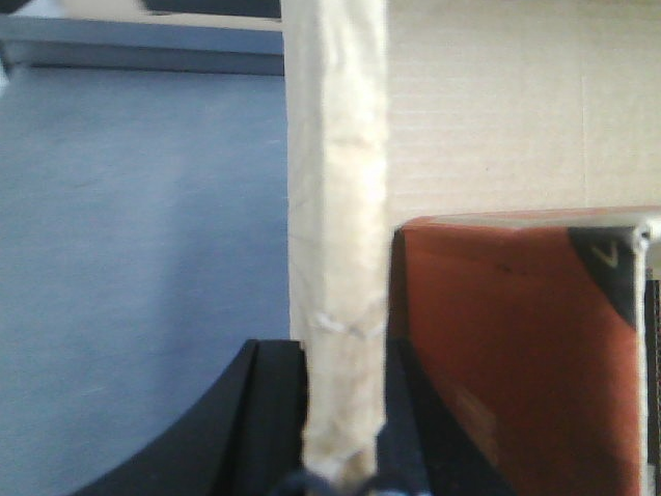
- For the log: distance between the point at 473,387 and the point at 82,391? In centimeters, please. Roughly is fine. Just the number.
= 44
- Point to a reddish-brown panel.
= 507,353
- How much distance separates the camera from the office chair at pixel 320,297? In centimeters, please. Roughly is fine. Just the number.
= Not found
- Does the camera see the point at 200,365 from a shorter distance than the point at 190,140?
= Yep
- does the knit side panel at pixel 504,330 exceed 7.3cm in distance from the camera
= Knit side panel not found
